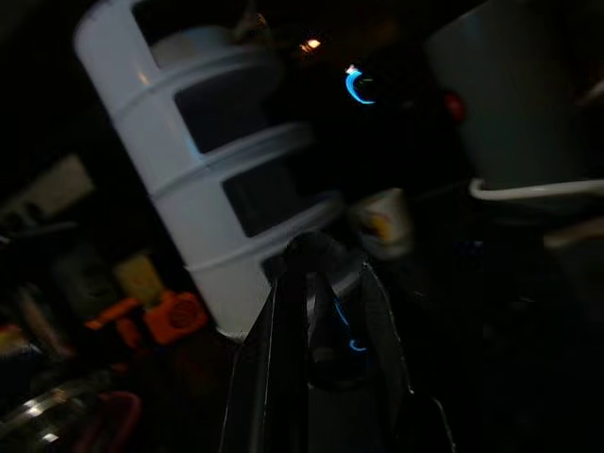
The depth at the surface at (x=135, y=90) is 427 millimetres.
From the lens, the rack @ (x=199, y=189) is about 434 millimetres away.
The surface at (x=31, y=435) lies at roughly 388 millimetres from the camera.
Looking at the surface at (x=176, y=164) and the surface at (x=15, y=326), the camera sits closer to the surface at (x=176, y=164).
The range from the camera to the surface at (x=154, y=139) is 437 millimetres.
